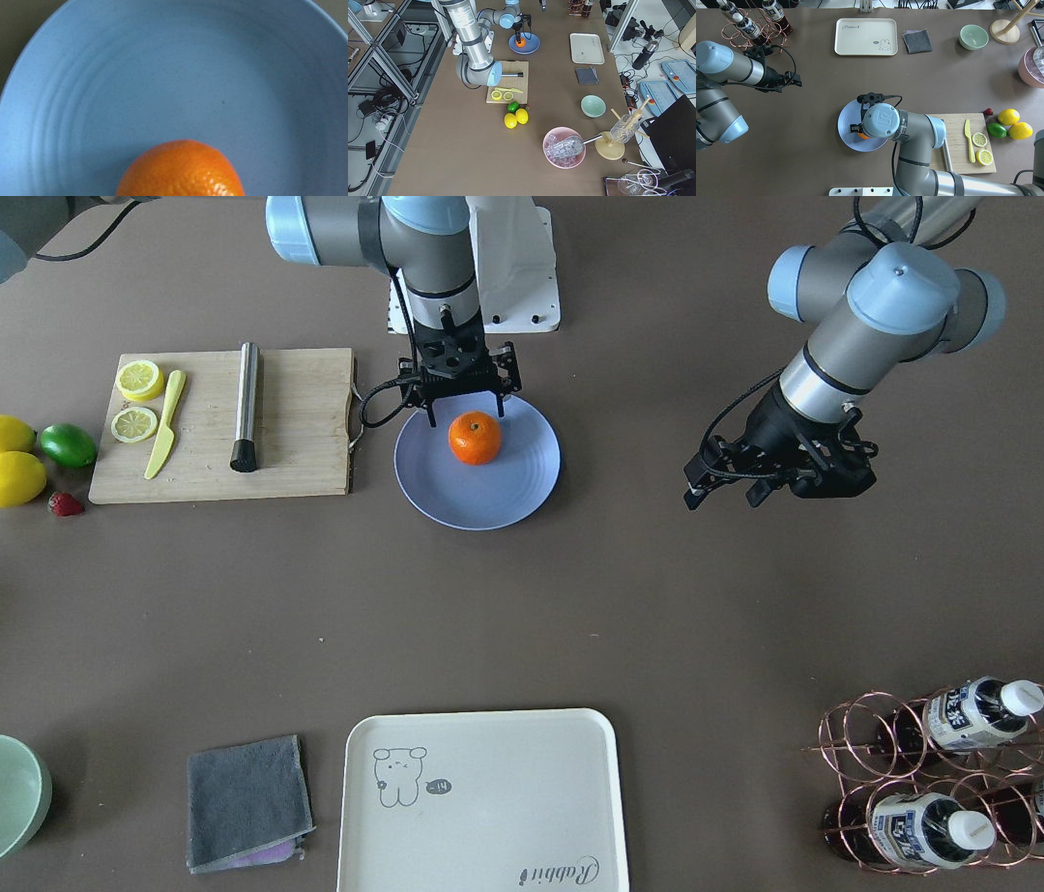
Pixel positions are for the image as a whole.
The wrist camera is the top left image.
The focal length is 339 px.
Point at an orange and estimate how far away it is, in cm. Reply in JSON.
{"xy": [181, 187], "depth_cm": 16.2}
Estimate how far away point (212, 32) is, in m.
0.216
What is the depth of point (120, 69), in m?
0.219
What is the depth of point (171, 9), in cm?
21.5
